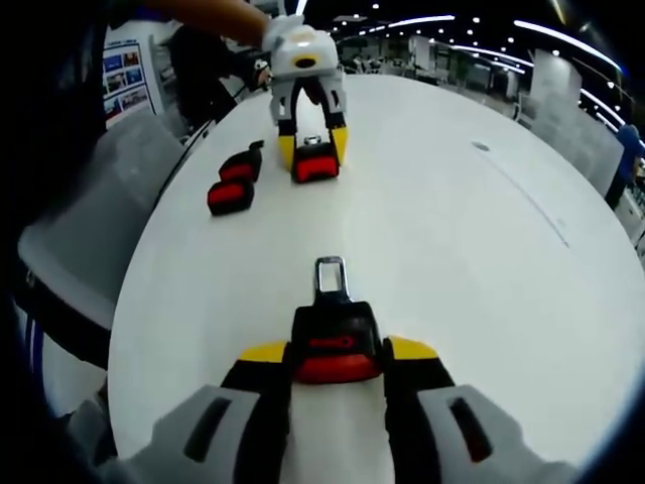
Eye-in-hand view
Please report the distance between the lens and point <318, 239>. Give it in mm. 186 mm
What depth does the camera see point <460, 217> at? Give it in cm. 19.0 cm
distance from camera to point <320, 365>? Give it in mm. 96 mm
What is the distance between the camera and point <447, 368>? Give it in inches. 4.2 in
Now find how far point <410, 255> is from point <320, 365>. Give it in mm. 114 mm
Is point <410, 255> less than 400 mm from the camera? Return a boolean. true
